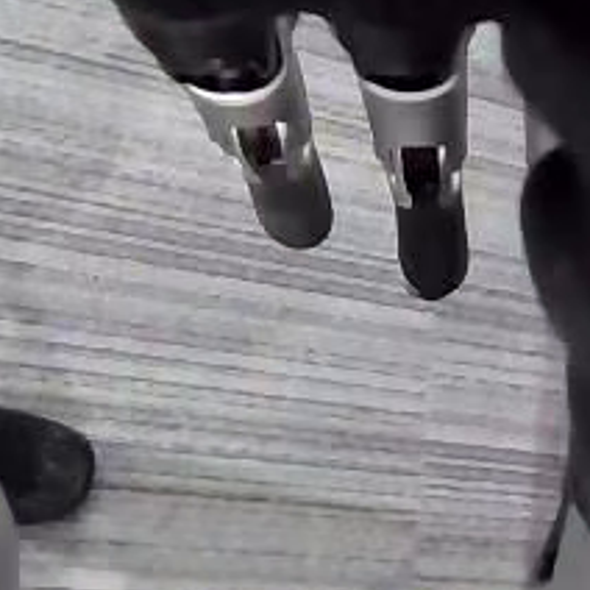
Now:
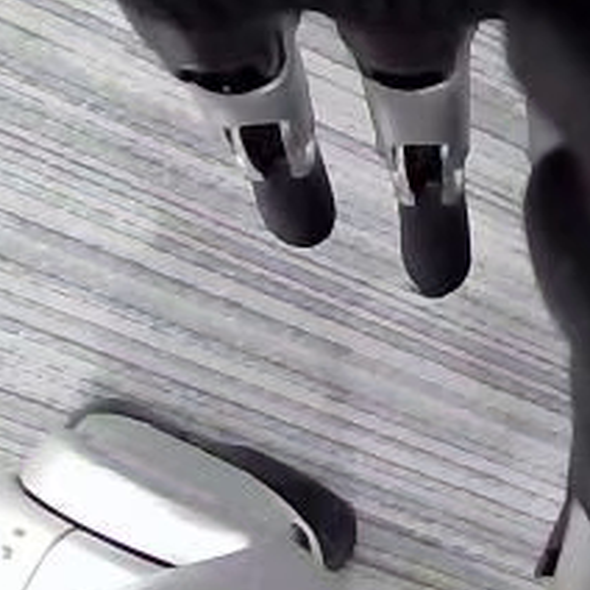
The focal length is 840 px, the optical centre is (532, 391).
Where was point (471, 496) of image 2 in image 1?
[218, 394]
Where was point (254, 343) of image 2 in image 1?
out of view
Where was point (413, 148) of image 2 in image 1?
on the gripper
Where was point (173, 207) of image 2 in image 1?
out of view
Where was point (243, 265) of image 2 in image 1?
out of view
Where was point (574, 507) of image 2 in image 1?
on the gripper
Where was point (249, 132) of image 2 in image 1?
on the gripper
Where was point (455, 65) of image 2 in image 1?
on the gripper
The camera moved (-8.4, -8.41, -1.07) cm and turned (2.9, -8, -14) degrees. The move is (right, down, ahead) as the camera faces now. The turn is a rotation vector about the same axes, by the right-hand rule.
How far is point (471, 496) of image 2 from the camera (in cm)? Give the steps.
In image 1: (218, 394)
Lens distortion: small
With the camera's turn undone = (218, 394) rotated by (-2.9, 8, 14) degrees = (348, 376)
Parallax in x = 348 − 471 = -123 px
Pixels from centre = 348 − 532 = -184 px
Depth = (focal length × move right − pixels from centre × move ahead) ÷ parallax = (840 × (-8.4) − (-184) × (-1.07)) ÷ (-123) = (-7056 − 196.88) ÷ (-123) = -7252.88 ÷ (-123) = 59.0 cm
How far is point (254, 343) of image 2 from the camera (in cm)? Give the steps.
In image 1: out of view, so can't triangulate
Estimated depth ≈ 56.0 cm
